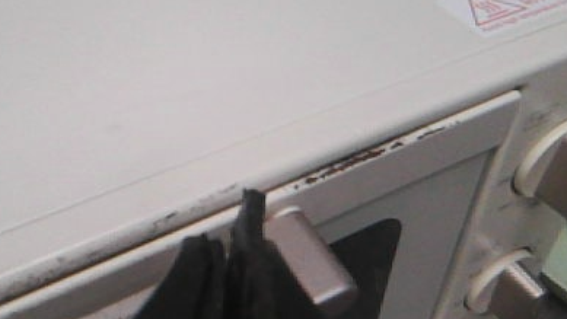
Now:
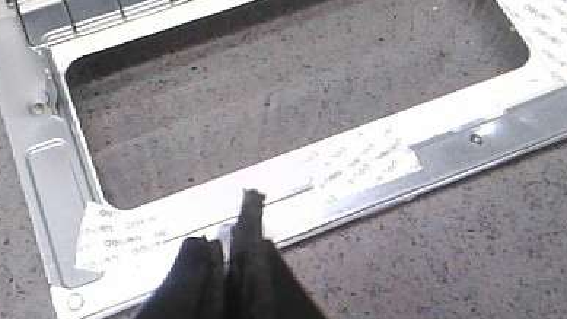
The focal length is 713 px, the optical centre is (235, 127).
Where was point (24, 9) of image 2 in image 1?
out of view
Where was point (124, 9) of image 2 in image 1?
out of view
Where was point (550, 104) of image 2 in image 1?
out of view
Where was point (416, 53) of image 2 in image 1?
out of view
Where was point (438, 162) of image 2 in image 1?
out of view
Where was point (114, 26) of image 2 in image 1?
out of view
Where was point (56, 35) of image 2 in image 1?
out of view
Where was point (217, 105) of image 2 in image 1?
out of view
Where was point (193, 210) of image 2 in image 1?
out of view
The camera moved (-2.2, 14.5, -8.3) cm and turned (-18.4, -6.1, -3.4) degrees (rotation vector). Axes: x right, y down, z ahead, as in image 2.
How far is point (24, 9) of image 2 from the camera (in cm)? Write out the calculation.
In image 1: out of view, so can't triangulate
Depth by eye: about 37.0 cm
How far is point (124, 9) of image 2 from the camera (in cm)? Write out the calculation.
In image 1: out of view, so can't triangulate
Depth by eye: about 36.9 cm
